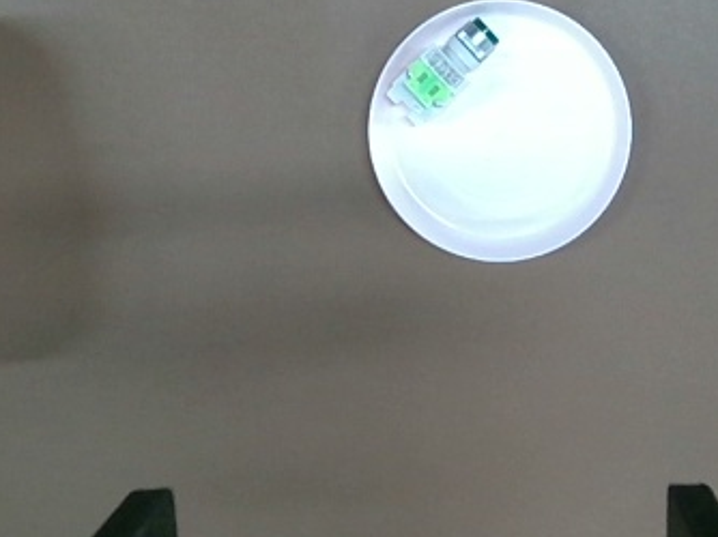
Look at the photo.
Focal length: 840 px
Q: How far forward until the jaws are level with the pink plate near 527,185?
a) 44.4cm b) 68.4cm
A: a
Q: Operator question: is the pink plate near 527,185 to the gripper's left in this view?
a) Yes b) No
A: b
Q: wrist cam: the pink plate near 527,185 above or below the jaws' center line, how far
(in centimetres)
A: 1.8cm up
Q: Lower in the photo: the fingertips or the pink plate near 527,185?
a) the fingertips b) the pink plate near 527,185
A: a
